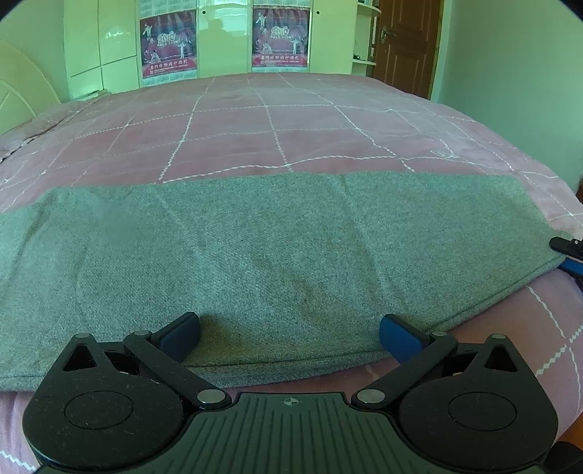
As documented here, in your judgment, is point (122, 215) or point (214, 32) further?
point (214, 32)

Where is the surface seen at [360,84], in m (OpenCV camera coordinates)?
(0.275, -0.665, 0.898)

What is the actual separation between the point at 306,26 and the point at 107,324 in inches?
79.26

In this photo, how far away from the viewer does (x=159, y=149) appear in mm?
354

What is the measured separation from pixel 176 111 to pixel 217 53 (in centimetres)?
134.6

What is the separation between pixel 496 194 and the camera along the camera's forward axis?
0.264 m

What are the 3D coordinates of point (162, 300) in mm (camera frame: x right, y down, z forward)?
(-75, 27, 146)

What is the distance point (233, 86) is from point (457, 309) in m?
0.883

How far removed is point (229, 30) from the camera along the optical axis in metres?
1.288

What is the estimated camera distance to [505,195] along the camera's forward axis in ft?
0.873

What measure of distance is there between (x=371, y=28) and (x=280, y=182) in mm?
2527

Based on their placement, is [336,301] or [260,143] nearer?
[336,301]

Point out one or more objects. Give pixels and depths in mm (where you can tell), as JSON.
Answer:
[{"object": "pink quilted bed", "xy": [255, 124], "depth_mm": 427}, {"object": "cream wardrobe", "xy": [109, 43]}, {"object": "brown door", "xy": [404, 40], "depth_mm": 1821}, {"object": "cream headboard", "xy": [22, 84]}]

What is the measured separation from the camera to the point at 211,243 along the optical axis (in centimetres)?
18.5

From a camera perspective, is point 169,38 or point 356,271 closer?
point 356,271

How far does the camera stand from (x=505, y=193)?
0.885ft

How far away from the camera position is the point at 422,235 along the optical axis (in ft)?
0.658

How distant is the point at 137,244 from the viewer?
0.183m
